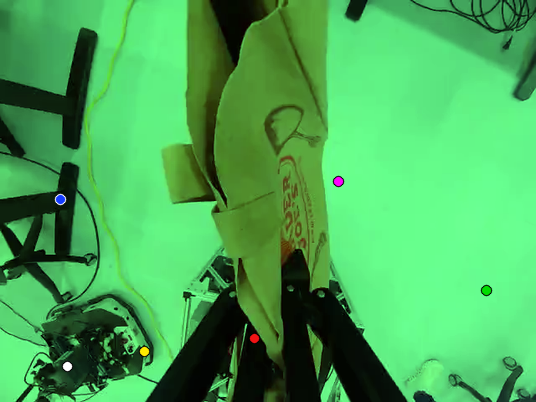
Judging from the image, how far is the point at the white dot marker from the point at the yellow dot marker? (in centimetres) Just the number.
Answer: 37.0
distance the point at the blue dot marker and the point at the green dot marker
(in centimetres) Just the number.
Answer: 247.2
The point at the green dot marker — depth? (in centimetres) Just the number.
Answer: 113.4
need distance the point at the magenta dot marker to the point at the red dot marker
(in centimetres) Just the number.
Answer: 102.6
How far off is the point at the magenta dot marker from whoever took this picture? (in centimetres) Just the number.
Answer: 104.6
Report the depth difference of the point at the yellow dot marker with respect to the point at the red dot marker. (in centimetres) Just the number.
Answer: 112.5
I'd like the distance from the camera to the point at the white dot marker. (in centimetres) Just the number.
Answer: 100.4
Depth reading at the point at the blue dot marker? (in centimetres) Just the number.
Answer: 106.3
